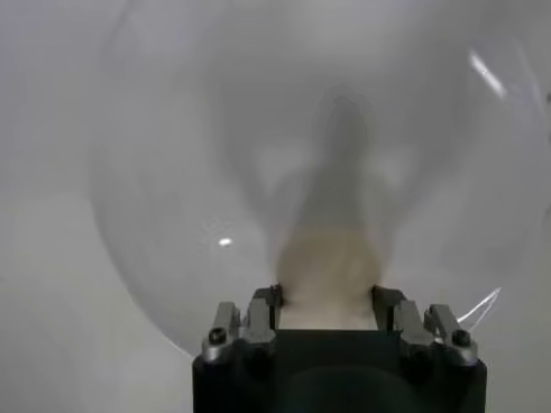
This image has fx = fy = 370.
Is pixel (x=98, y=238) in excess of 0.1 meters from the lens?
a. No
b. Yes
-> b.
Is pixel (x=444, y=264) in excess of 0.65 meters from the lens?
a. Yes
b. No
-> b.
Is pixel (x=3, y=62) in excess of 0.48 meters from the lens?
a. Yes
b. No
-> b.
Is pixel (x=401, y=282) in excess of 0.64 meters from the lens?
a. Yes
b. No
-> b.
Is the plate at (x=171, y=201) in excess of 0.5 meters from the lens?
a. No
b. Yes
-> a.
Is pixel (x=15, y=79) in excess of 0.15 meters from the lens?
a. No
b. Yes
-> b.
